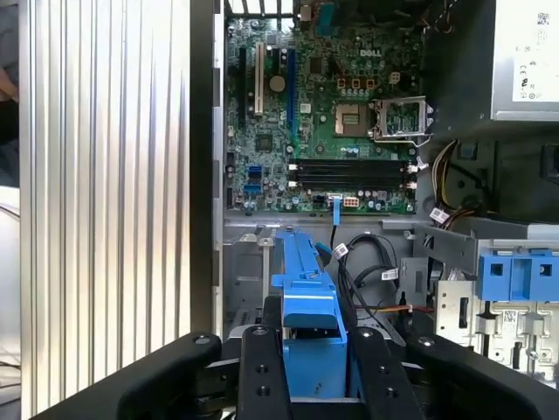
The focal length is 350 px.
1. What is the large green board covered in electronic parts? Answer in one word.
Motherboard
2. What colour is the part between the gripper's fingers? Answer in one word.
Blue
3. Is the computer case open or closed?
The computer case is open, with its insides showing.
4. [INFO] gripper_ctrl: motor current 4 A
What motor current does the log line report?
The log line reports a motor current of 4 A.
5. Check whether the distance from the camera to point [504, 181] exceeds 30 cm. Reply YES or NO.
YES.
6. Compared to the blue bracket at [307, 297], how much farther from the lens is point [208, 48] in cm?
14.7
